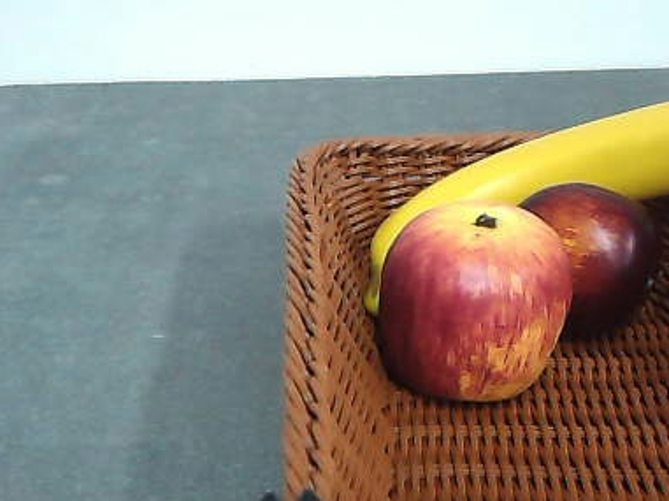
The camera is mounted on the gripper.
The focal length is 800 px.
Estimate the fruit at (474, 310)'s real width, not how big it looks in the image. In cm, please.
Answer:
6.7 centimetres.
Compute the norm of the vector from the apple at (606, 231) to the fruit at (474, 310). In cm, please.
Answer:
8.5 centimetres.
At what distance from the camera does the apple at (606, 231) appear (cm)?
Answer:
32.2 centimetres.
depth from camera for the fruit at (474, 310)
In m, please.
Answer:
0.276 metres.
